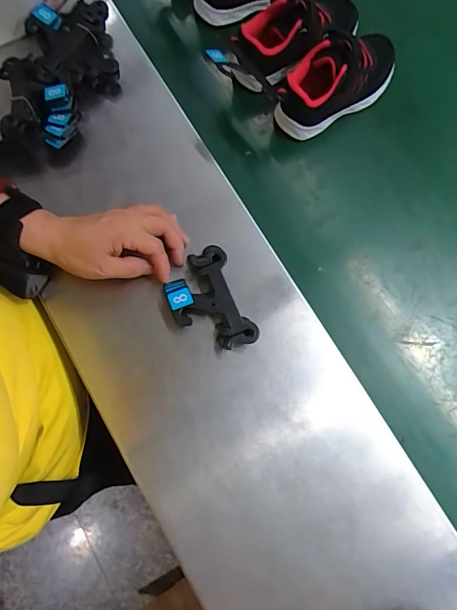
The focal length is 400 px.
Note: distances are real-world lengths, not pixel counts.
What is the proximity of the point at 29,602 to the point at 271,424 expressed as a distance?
0.97 metres

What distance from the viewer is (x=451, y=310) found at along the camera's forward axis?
45.8cm

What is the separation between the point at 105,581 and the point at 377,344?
946mm

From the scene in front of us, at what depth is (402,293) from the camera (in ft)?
1.51

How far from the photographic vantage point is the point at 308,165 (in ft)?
1.59

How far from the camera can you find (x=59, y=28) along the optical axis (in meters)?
0.47

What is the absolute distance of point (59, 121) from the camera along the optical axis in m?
0.44

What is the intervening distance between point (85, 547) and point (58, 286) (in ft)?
2.83

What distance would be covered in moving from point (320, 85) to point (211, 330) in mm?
352

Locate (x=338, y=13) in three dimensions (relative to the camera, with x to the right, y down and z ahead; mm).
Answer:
(133, -354, 485)

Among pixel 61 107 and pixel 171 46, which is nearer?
pixel 61 107

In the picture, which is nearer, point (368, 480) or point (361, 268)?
point (368, 480)

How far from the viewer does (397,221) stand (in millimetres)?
468

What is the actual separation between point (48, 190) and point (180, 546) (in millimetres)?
395

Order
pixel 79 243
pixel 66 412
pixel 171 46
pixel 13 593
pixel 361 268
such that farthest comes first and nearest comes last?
pixel 13 593
pixel 171 46
pixel 361 268
pixel 66 412
pixel 79 243

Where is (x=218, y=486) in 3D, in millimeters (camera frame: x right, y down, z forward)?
(-9, 172, 380)

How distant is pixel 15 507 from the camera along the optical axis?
386mm

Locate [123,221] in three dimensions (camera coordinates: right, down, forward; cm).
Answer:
(-10.0, -8.0, 38.2)

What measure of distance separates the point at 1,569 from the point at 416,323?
44.06 inches

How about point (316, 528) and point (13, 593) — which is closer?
point (316, 528)

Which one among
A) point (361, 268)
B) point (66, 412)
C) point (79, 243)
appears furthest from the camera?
point (361, 268)

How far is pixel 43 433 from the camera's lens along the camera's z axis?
1.294 feet

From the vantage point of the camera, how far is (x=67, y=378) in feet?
1.40
